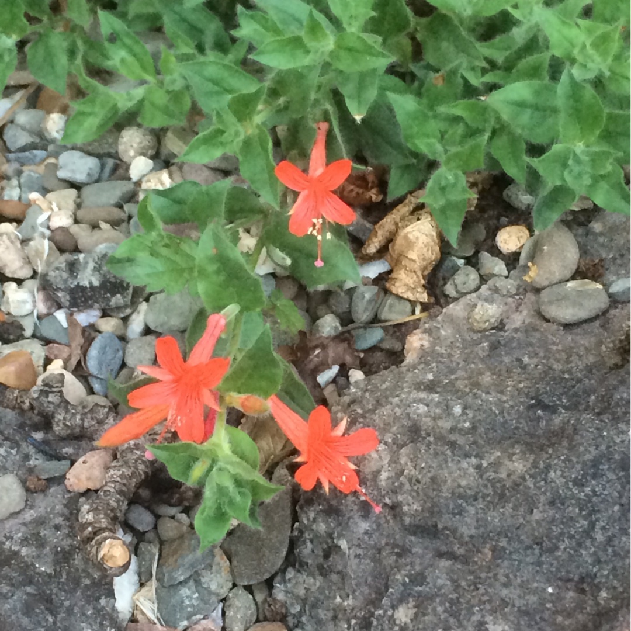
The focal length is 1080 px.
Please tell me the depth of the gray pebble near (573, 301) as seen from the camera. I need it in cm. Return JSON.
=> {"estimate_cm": 31.3}
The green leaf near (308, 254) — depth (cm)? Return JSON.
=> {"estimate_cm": 32.1}
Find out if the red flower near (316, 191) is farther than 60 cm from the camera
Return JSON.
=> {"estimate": false}
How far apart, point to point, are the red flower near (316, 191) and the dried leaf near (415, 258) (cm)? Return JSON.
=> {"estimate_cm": 5.8}
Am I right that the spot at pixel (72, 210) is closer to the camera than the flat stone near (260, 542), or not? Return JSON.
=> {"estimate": false}
